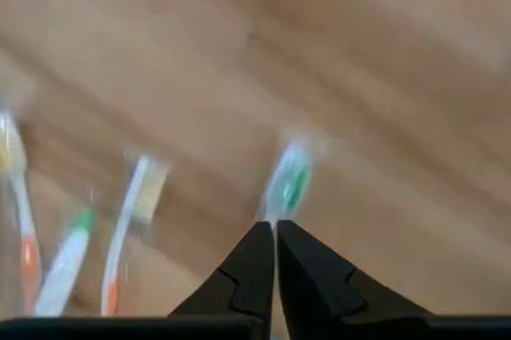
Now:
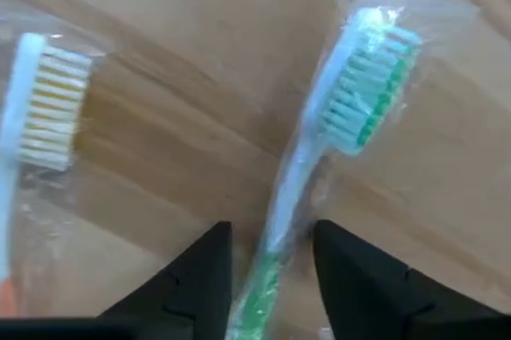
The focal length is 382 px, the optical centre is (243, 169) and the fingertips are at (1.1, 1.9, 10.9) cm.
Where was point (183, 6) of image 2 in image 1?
[210, 142]
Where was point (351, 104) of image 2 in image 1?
[285, 188]
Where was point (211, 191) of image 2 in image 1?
[220, 235]
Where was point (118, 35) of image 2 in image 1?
[181, 156]
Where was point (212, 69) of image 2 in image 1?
[222, 171]
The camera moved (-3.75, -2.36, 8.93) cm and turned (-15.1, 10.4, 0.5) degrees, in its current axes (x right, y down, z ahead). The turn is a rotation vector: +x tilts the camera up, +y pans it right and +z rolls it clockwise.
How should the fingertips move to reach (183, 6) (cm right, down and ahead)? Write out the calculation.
Same point in image 1: (210, 142)
Lens distortion: small
With the camera's turn undone = (210, 142) rotated by (15.1, -10.4, -0.5) degrees = (133, 34)
Shift in x = 133 − 183 = -50 px
Pixels from centre = 133 − 243 = -110 px
Depth = (focal length × move right − pixels from centre × move ahead) ÷ shift = (382 × (-3.75) − (-110) × 8.93) ÷ (-50) = (-1432.5 − (-982.3)) ÷ (-50) = -450.2 ÷ (-50) = 9.0 cm
Right of the camera = (x − centre x) × depth ÷ focal length = (183 − 243) × 9.0 ÷ 382 = -1.4 cm
Down from the camera = (y − centre y) × depth ÷ focal length = (6 − 169) × 9.0 ÷ 382 = -3.8 cm
Offset = (right, down, depth) − fingertips = (-1.4, -3.8, 9.0) − (1.1, 1.9, 10.9) = (-2.5, -5.7, -1.9) cm
Between the fingers? no
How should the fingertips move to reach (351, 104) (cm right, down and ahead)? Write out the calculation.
Same point in image 1: (285, 188)
Lens distortion: small
With the camera's turn undone = (285, 188) rotated by (15.1, -10.4, -0.5) degrees = (215, 86)
Shift in x = 215 − 351 = -136 px
Pixels from centre = 215 − 243 = -28 px
Depth = (focal length × move right − pixels from centre × move ahead) ÷ shift = (382 × (-3.75) − (-28) × 8.93) ÷ (-136) = (-1432.5 − (-250.04)) ÷ (-136) = -1182.46 ÷ (-136) = 8.7 cm
Right of the camera = (x − centre x) × depth ÷ focal length = (351 − 243) × 8.7 ÷ 382 = 2.5 cm
Down from the camera = (y − centre y) × depth ÷ focal length = (104 − 169) × 8.7 ÷ 382 = -1.5 cm
Offset = (right, down, depth) − fingertips = (2.5, -1.5, 8.7) − (1.1, 1.9, 10.9) = (1.4, -3.4, -2.2) cm
Between the fingers? no
